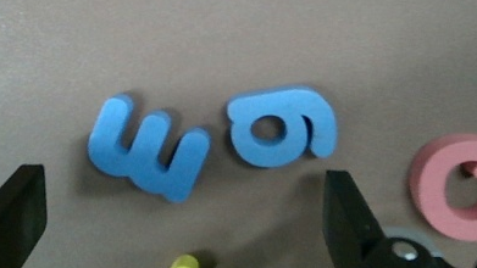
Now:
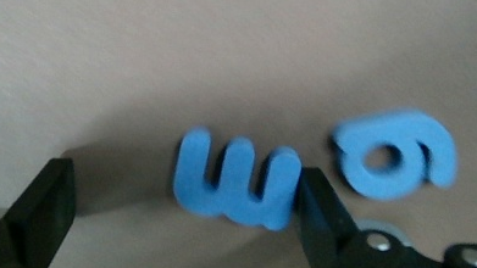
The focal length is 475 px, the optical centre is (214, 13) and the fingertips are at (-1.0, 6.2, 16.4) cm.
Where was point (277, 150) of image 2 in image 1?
[188, 129]
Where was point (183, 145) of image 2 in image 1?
[103, 107]
